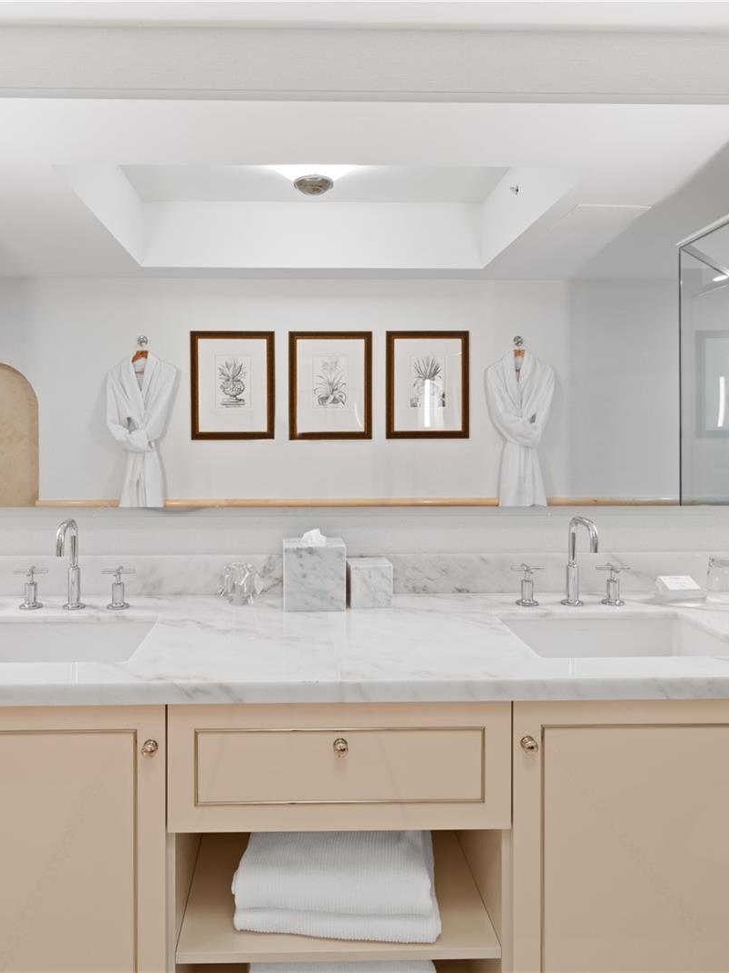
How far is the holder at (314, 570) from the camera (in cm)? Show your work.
Opposite edges: (313, 529), (313, 612)
True size ≈ 20.5 cm
Size in pixels = 612 - 529 = 83 px
Focal length ≈ 650 px
Distance from the camera = focal length · true size / size in pixels = 650 · 20.5 / 83 = 160.5 cm
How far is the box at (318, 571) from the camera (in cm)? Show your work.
Opposite edges: (314, 529), (314, 612)
True size ≈ 20.5 cm
Size in pixels = 612 - 529 = 83 px
Distance from the camera = focal length · true size / size in pixels = 650 · 20.5 / 83 = 160.5 cm
